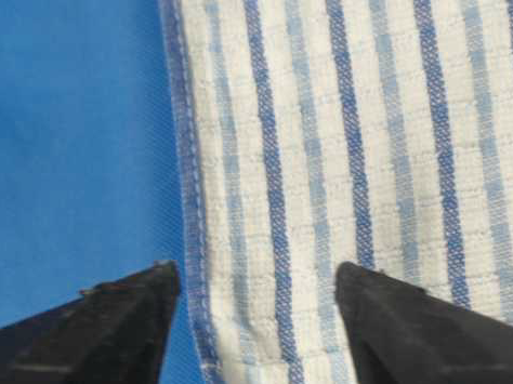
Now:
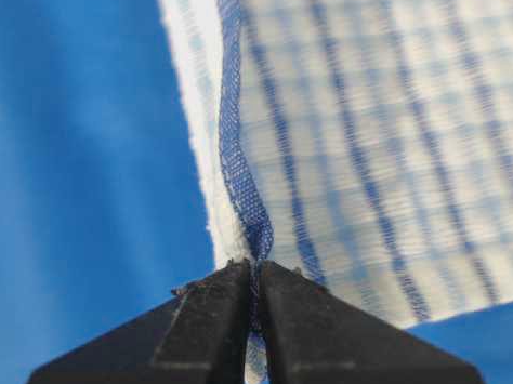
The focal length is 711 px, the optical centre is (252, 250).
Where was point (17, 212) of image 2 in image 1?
[136, 149]
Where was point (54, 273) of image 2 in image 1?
[169, 222]
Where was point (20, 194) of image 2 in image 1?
[141, 129]
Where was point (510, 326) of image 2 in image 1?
out of view
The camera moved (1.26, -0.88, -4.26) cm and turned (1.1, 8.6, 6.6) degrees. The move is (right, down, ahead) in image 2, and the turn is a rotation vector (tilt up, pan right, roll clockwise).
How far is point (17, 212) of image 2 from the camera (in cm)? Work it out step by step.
In image 1: (136, 149)
Lens distortion: small
With the camera's turn undone = (136, 149) rotated by (-1.1, -8.6, -6.6) degrees = (13, 180)
Disparity in y = 180 − 212 = -32 px
Pixels from centre = 180 − 250 = -70 px
Depth = (focal length × move down − pixels from centre × move ahead) ÷ disparity = (711 × (-0.88) − (-70) × (-4.26)) ÷ (-32) = (-625.68 − 298.2) ÷ (-32) = -923.88 ÷ (-32) = 28.9 cm
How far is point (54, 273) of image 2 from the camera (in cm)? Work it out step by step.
In image 1: (169, 222)
Lens distortion: small
With the camera's turn undone = (169, 222) rotated by (-1.1, -8.6, -6.6) degrees = (56, 251)
Disparity in y = 251 − 273 = -22 px
Pixels from centre = 251 − 250 = 1 px
Depth = (focal length × move down − pixels from centre × move ahead) ÷ disparity = (711 × (-0.88) − 1 × (-4.26)) ÷ (-22) = (-625.68 − (-4.26)) ÷ (-22) = -621.42 ÷ (-22) = 28.2 cm
